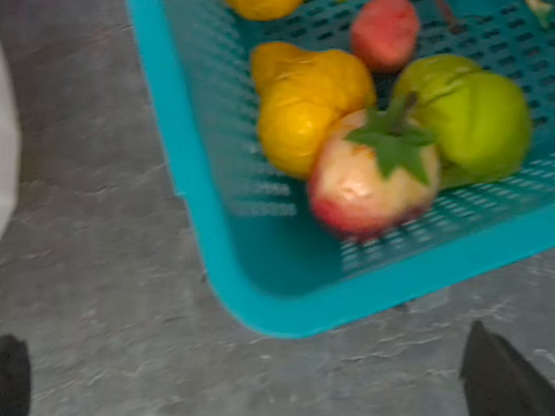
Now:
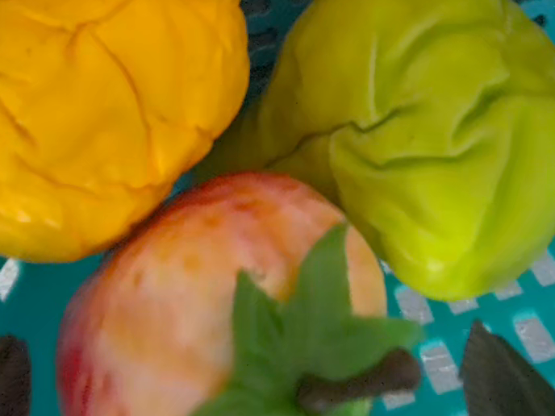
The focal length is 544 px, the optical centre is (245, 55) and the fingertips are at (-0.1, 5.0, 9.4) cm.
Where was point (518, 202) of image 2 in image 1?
[483, 106]
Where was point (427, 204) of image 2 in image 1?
[442, 110]
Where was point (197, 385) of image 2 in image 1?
[355, 128]
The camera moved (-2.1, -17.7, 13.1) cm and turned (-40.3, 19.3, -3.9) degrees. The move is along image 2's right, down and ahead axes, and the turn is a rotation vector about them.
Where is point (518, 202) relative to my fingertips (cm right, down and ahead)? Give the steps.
Match in image 1: (483, 106)
Lens distortion: small
Without the rotation = (483, 106) rotated by (40.3, -19.3, 3.9) degrees = (314, -300)
Shift in y = -300 − 202 = -502 px
Pixels from centre = -300 − 55 = -355 px
Depth = (focal length × move down − pixels from centre × move ahead) / shift = (544 × (-17.7) − (-355) × 13.1) / (-502) = (-9628.8 − (-4650.5)) / (-502) = -4978.3 / (-502) = 9.9 cm
Right of the camera ≈ 5.0 cm
Down from the camera ≈ 2.5 cm
Offset = (right, down, depth) − fingertips = (5.0, 2.5, 9.9) − (-0.1, 5.0, 9.4) = (5.1, -2.5, 0.5) cm
Between the fingers? no
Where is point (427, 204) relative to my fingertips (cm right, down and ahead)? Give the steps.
Match in image 1: (442, 110)
Lens distortion: small
Without the rotation = (442, 110) rotated by (40.3, -19.3, 3.9) degrees = (272, -302)
Shift in y = -302 − 204 = -506 px
Pixels from centre = -302 − 55 = -357 px
Depth = (focal length × move down − pixels from centre × move ahead) / shift = (544 × (-17.7) − (-357) × 13.1) / (-506) = (-9628.8 − (-4676.7)) / (-506) = -4952.1 / (-506) = 9.8 cm
Right of the camera ≈ 3.3 cm
Down from the camera ≈ 2.5 cm
Offset = (right, down, depth) − fingertips = (3.3, 2.5, 9.8) − (-0.1, 5.0, 9.4) = (3.4, -2.5, 0.4) cm
Between the fingers? no
